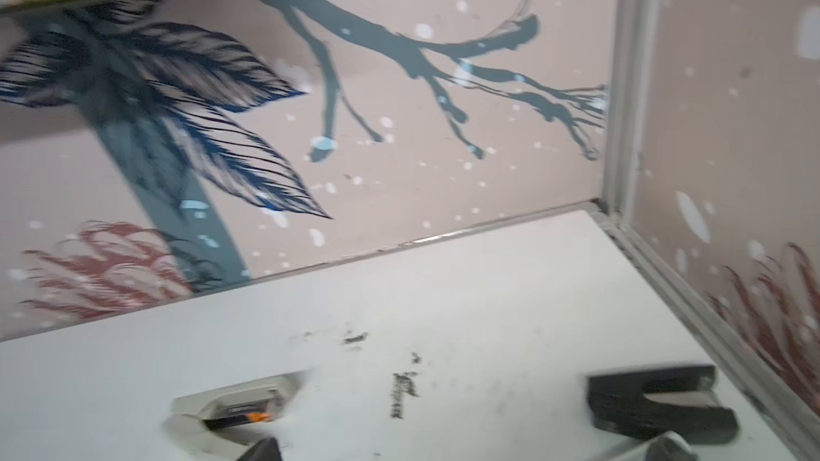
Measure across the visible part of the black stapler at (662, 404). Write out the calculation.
Actual span ≈ 9.8 cm
Edge pixels: (587, 404), (720, 404)
Span in pixels = 720 − 587 = 133 px
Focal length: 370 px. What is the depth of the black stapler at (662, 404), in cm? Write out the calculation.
Distance from the camera = focal length × actual span / span in pixels = 370 × 9.8 / 133 = 27.3 cm
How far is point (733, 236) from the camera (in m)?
0.38
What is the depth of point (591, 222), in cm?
52.4
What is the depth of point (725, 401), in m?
0.30
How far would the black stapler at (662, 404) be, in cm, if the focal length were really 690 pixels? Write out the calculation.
Distance from the camera = focal length × actual span / span in pixels = 690 × 9.8 / 133 = 50.8 cm
